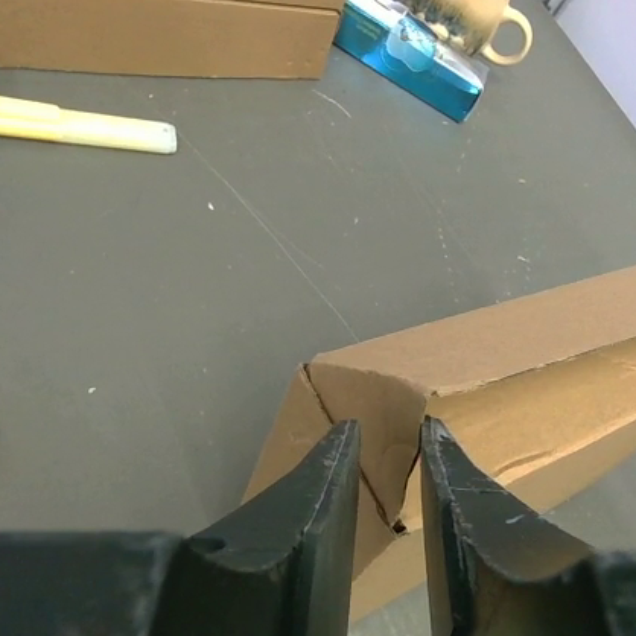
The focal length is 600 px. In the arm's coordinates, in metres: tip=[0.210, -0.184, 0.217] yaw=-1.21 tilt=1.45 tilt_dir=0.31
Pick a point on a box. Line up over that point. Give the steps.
Box: at (117, 32)
Going straight down, the gripper lands at: (228, 588)
Gap right in the picture ~ -0.141 m
Gap up in the picture ~ 0.351 m
Picture right, in the arm's axes = (cos(yaw), sin(yaw)) = (cos(-1.21), sin(-1.21)) = (0.353, -0.936)
Picture up, in the arm's axes = (-sin(yaw), cos(yaw)) = (0.936, 0.353)
Move = gap right * picture right + gap up * picture up = -0.141 * (0.353, -0.936) + 0.351 * (0.936, 0.353) = (0.279, 0.256) m
New position = tip + move = (0.210, -0.184) + (0.279, 0.256) = (0.489, 0.072) m
Length of the move = sqrt(0.279**2 + 0.256**2) = 0.379 m
Lined up before moving (within 0.02 m)? 0.379 >= 0.02, so no
